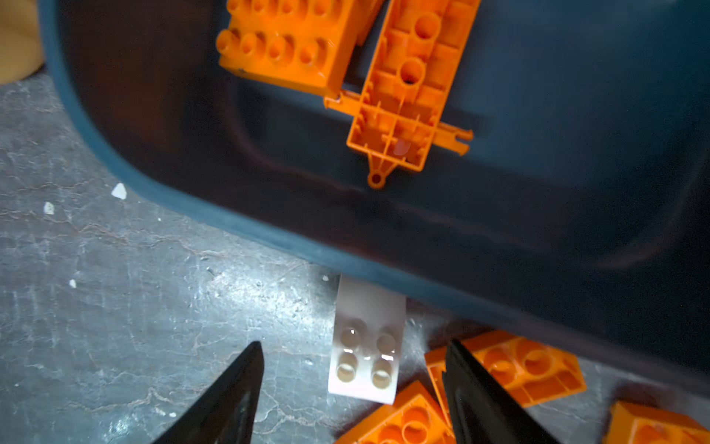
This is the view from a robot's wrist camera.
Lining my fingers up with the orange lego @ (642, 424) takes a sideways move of 5 in to the right.
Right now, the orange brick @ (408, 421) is 2 in from the gripper tips.
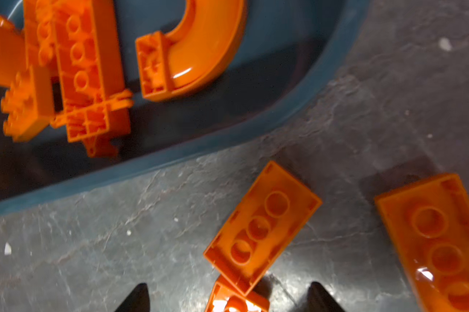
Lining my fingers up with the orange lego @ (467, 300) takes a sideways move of 4 in to the right.
